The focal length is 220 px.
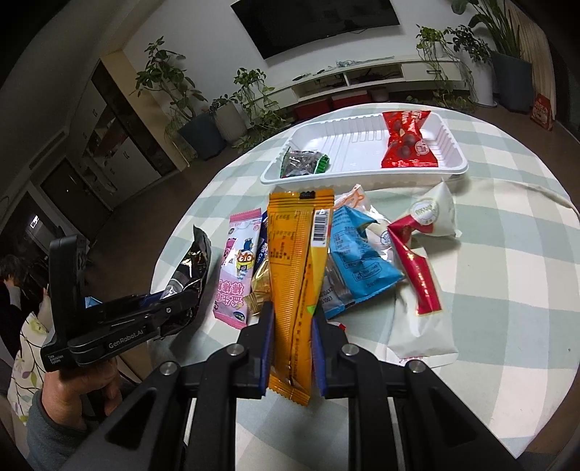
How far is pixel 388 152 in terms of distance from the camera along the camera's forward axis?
0.247 m

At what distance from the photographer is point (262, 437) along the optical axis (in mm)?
126

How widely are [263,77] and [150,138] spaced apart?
1.768 metres

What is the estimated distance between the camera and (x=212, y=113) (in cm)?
178.9

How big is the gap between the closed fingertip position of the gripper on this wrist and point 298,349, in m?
0.029

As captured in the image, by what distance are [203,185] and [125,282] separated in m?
1.116

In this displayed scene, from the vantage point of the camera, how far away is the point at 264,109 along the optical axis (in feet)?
5.548

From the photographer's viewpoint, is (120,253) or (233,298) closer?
(233,298)

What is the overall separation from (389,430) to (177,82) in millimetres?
2747

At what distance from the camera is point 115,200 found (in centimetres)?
358.5

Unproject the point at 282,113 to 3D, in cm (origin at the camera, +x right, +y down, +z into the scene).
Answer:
(-7.6, -127.2, 177.6)

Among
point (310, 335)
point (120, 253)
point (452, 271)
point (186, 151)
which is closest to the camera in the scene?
point (310, 335)

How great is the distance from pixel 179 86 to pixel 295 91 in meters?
1.330

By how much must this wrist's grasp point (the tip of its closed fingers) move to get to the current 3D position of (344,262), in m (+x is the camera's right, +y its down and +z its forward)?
(0.038, -0.028, 0.029)

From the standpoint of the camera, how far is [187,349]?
21.1 cm

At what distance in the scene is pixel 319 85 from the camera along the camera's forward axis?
5.251ft

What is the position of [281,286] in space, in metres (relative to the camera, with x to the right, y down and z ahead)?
(-0.005, 0.018, 0.115)

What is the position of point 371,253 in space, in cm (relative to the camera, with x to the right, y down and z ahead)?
(5.9, 0.2, 15.6)

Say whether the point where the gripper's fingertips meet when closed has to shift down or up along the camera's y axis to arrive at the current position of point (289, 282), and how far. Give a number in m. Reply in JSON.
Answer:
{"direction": "up", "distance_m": 0.021}

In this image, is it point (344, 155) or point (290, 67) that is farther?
point (290, 67)

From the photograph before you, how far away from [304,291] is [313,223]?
3.5 centimetres

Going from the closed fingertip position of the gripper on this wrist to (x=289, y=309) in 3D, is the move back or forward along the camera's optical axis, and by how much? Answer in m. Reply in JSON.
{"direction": "back", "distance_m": 0.020}

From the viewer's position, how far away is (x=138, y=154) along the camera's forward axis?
250.5cm

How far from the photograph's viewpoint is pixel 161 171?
2.725m

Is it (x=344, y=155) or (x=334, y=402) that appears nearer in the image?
(x=334, y=402)

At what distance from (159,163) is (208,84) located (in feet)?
4.645

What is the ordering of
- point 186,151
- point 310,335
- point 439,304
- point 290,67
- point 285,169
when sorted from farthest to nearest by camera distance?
point 186,151 > point 290,67 > point 285,169 > point 439,304 > point 310,335
